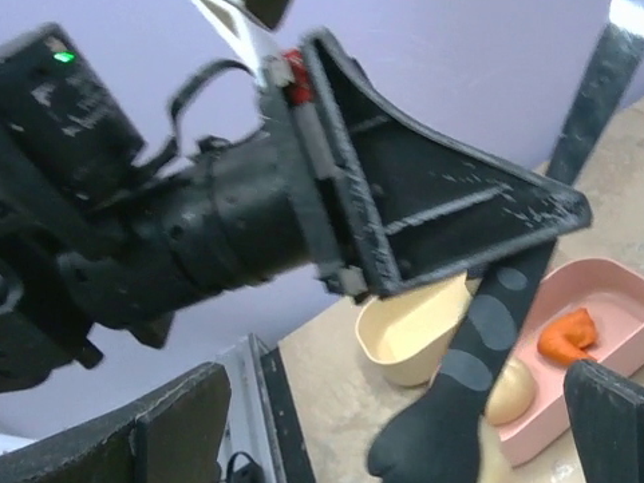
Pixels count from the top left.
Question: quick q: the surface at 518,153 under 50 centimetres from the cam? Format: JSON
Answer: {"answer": false}

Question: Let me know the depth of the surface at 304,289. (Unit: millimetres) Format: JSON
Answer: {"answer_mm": 709}

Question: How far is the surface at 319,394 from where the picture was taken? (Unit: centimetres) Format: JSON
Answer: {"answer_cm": 58.6}

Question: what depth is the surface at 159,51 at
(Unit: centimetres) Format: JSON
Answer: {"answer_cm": 57.0}

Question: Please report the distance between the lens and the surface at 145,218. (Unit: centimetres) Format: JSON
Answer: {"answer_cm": 23.8}

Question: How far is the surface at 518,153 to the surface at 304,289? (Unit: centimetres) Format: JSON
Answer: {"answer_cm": 30.6}

